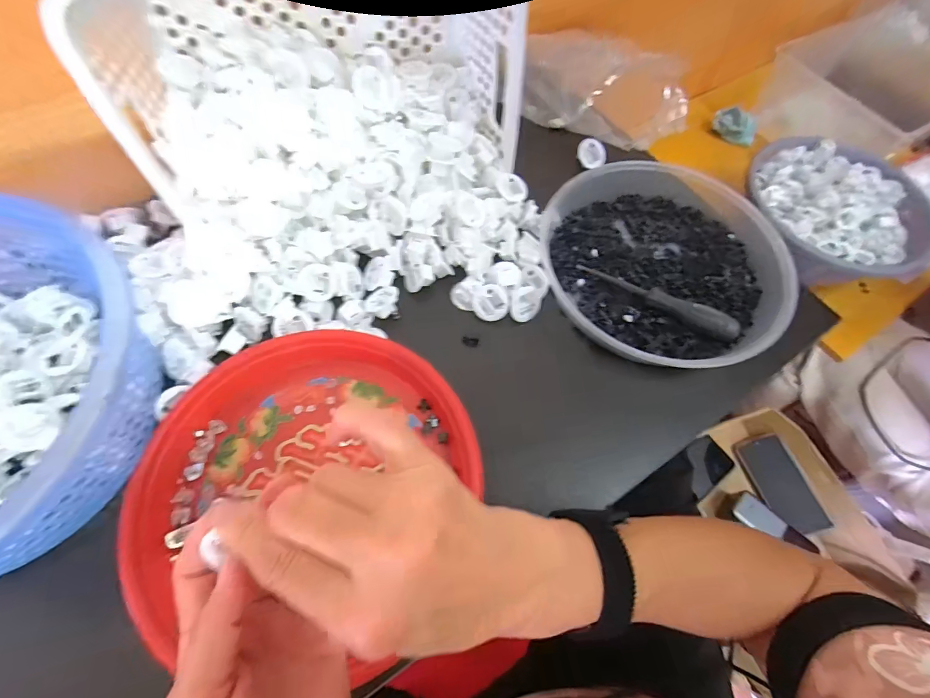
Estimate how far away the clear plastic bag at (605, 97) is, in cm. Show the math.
Edge pixels: (525, 66), (687, 112)
Real size ≈ 19.8 cm
Size in the image = √((687 − 525)² + (112 − 66)²) = 168 px
Focal length ≈ 400 px
Depth = focal length × real size ÷ size in the image = 400 × 19.8 ÷ 168 = 47.1 cm
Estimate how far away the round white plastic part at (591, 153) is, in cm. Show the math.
Edge pixels: (591, 137), (591, 169)
Real size ≈ 3.6 cm
Size in the image = 169 − 137 = 32 px
Depth = focal length × real size ÷ size in the image = 400 × 3.6 ÷ 32 = 45.0 cm
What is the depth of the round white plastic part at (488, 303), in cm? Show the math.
Edge pixels: (490, 283), (490, 322)
Real size ≈ 3.6 cm
Size in the image = 322 − 283 = 39 px
Depth = focal length × real size ÷ size in the image = 400 × 3.6 ÷ 39 = 36.9 cm
